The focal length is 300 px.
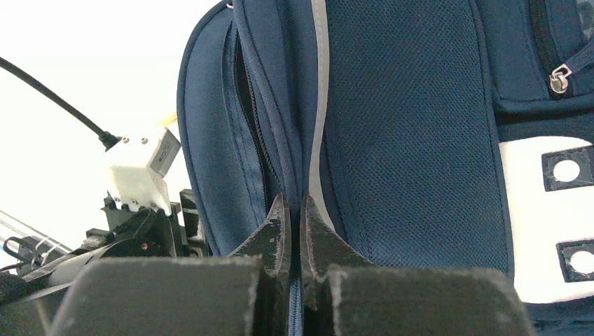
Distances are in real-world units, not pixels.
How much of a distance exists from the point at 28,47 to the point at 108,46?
164 millimetres

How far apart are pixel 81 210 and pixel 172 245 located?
0.310 meters

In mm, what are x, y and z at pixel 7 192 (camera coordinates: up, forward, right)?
(-42, 511, -500)

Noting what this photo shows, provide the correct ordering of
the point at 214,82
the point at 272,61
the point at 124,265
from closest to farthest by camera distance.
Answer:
the point at 124,265
the point at 272,61
the point at 214,82

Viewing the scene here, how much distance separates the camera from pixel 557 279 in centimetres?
19.9

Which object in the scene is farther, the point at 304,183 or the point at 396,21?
the point at 396,21

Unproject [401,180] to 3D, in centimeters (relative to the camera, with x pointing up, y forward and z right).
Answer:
(-0.9, 20.3, 6.9)

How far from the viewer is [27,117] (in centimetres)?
47.9

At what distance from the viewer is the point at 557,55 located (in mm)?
200

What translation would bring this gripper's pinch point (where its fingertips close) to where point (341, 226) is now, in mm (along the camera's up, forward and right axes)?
(-24, 61, 31)

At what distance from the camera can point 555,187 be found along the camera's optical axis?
19.8 centimetres

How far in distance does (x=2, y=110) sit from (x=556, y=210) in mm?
737

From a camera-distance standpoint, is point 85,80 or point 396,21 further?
point 85,80

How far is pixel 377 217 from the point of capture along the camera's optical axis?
207 millimetres

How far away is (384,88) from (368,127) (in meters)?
0.028

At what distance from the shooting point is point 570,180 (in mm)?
196

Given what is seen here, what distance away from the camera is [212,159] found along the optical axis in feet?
0.604

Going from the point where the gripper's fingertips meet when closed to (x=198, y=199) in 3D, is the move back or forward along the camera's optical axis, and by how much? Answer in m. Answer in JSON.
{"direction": "forward", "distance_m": 0.039}

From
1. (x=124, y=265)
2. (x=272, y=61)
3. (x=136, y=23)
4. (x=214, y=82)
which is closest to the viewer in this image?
(x=124, y=265)

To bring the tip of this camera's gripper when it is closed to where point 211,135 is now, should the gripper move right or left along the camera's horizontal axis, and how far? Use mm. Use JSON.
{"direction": "left", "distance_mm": 51}

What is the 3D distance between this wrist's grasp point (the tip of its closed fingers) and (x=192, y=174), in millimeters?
75

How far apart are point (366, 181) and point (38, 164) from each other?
544mm

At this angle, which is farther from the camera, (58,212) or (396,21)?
(58,212)

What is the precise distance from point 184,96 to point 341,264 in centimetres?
15.2

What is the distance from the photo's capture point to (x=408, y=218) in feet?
0.668

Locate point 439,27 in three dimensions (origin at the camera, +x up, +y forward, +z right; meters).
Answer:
(0.093, 0.198, 0.093)

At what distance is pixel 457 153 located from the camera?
7.84 inches
